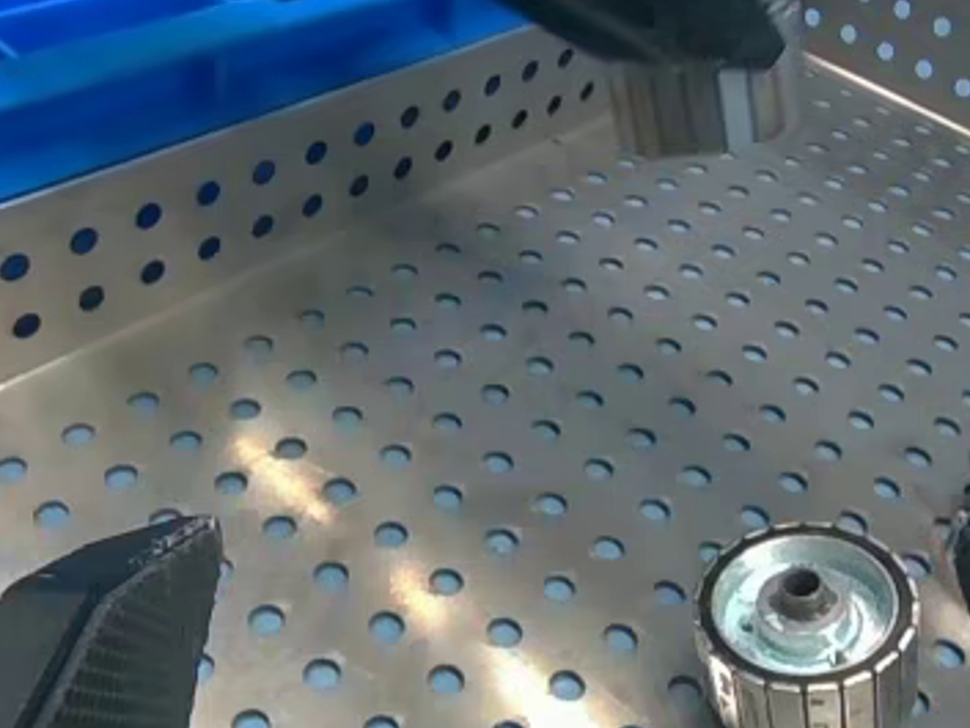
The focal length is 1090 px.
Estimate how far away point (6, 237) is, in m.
0.223
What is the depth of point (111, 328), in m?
0.258
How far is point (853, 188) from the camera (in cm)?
34.7
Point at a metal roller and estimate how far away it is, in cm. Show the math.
Position in the image: (803, 605)
Edges: (699, 642), (910, 642)
Apparent span = 910 - 699 = 211 px
True span: about 3.5 cm
Distance = focal length * true span / apparent span = 1090 * 3.5 / 211 = 18.1 cm
